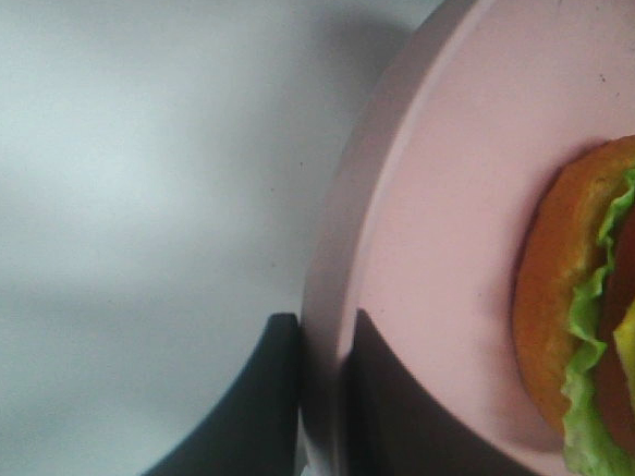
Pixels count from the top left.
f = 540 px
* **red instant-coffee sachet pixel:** Not in this picture
* **the burger seen at (601, 319) z distance from camera:** 15.1 cm
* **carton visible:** No
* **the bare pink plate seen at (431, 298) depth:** Bare pink plate not found
* **plate (x, y):** (449, 187)
